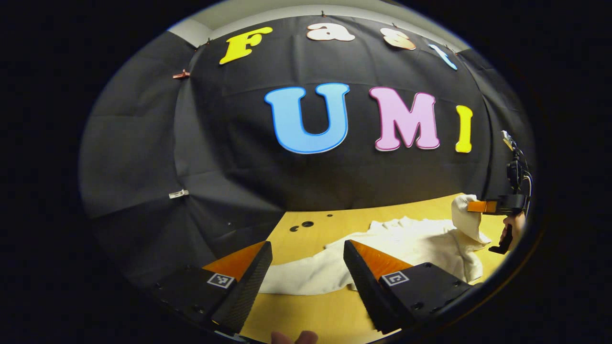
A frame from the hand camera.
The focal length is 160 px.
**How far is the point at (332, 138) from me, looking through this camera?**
Approximately 559 millimeters.

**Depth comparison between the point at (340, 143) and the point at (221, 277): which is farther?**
The point at (340, 143).

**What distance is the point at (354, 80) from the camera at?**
Approximately 482 millimeters.

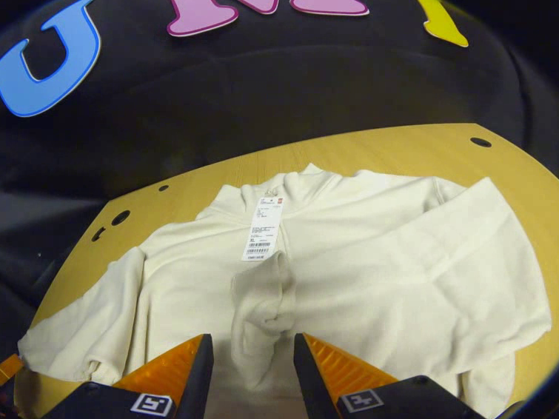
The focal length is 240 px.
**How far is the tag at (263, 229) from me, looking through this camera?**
Approximately 303 millimeters.

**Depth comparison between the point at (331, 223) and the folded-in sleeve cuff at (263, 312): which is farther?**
The point at (331, 223).

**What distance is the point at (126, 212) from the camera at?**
Approximately 470 millimeters.

